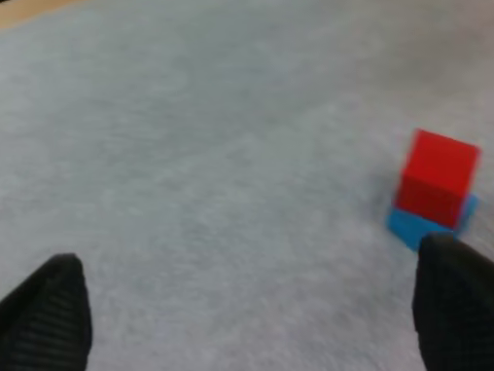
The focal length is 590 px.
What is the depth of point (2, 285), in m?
0.396
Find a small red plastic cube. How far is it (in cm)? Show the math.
Location: (439, 171)
Endpoints: (424, 217), (450, 138)
Span in the image = √((450 − 424)² + (217 − 138)²) = 83 px
Physical span ≈ 4.8 cm
Distance from the camera = focal length × physical span / span in the image = 590 × 4.8 / 83 = 34.1 cm
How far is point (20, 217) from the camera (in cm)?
42.5
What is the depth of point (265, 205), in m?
0.405
